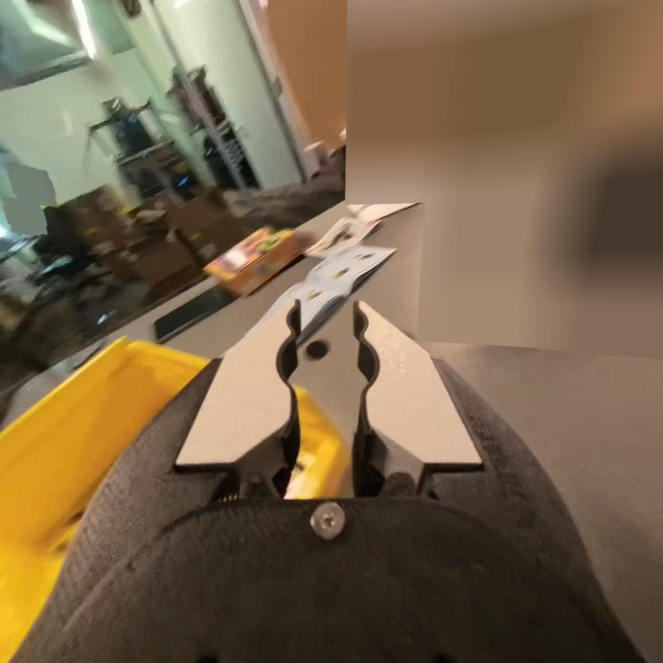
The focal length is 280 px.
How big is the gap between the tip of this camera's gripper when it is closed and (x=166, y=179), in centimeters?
589.7

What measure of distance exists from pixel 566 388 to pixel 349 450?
0.619 ft

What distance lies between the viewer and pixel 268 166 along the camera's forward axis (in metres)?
4.311

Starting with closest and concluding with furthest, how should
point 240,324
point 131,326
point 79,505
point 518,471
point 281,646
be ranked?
point 281,646
point 518,471
point 79,505
point 240,324
point 131,326

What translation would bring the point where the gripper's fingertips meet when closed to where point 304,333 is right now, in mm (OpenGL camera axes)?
(-37, -18, -229)

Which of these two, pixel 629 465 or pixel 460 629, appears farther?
pixel 629 465

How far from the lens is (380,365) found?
93 millimetres

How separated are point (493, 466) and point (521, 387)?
22.2cm

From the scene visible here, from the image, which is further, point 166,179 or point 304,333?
point 166,179

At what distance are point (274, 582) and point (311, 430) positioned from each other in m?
0.184

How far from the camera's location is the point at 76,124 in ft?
13.083

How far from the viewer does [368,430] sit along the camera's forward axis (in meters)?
0.072

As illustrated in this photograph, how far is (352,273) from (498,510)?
407mm

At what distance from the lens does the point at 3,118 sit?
3.675 metres

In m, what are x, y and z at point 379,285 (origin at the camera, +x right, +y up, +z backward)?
(0.073, 0.070, -0.420)

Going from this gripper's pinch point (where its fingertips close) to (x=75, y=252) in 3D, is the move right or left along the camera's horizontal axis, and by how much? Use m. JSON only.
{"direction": "left", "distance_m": 2.910}

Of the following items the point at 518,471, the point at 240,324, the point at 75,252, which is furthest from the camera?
the point at 75,252

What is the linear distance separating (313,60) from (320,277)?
0.376 metres

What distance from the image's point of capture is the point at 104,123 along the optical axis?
406.3cm

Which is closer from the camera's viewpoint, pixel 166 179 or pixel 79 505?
pixel 79 505

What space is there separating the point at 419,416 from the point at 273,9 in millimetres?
665

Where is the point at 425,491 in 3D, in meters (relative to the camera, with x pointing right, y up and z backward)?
(0.022, -0.037, -0.064)

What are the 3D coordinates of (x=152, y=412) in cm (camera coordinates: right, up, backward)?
(-23.3, -10.5, -36.2)

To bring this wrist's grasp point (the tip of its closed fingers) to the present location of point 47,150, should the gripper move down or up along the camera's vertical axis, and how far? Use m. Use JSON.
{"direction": "up", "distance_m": 2.572}

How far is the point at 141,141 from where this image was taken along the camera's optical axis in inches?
167.42

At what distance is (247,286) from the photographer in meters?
0.518

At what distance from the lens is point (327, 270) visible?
47.1 cm
